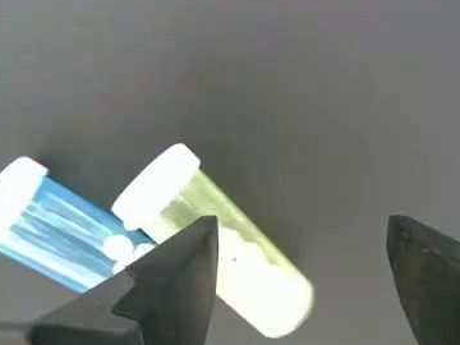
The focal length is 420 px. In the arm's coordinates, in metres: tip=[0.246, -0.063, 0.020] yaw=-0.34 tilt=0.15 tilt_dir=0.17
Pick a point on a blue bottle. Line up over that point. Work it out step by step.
Blue bottle: pixel (40, 226)
Where the gripper would land: (277, 193)
Error right in the picture: about -0.071 m
Error up in the picture: about -0.001 m
Picture right, in the arm's axes = (cos(yaw), sin(yaw)) = (cos(-0.34), sin(-0.34)) = (0.943, -0.333)
Picture up, in the arm's axes = (-sin(yaw), cos(yaw)) = (0.333, 0.943)
Move = error right * picture right + error up * picture up = -0.071 * (0.943, -0.333) + (-0.001) * (0.333, 0.943) = (-0.067, 0.023) m
Target = tip + move = (0.246, -0.063) + (-0.067, 0.023) = (0.179, -0.040) m
Length of the move = sqrt((-0.067)^2 + 0.023^2) = 0.071 m
Already lined up (within 0.02 m)? 0.071 >= 0.02, so no
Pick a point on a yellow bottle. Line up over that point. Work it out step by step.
Yellow bottle: pixel (230, 265)
Where the gripper would land: (277, 193)
Error right in the picture: about -0.017 m
Error up in the picture: about -0.017 m
Picture right, in the arm's axes = (cos(yaw), sin(yaw)) = (cos(-0.34), sin(-0.34)) = (0.943, -0.333)
Picture up, in the arm's axes = (-sin(yaw), cos(yaw)) = (0.333, 0.943)
Move = error right * picture right + error up * picture up = -0.017 * (0.943, -0.333) + (-0.017) * (0.333, 0.943) = (-0.022, -0.010) m
Target = tip + move = (0.246, -0.063) + (-0.022, -0.010) = (0.224, -0.073) m
Length of the move = sqrt((-0.022)^2 + (-0.010)^2) = 0.024 m
Already lined up (within 0.02 m)? 0.024 >= 0.02, so no
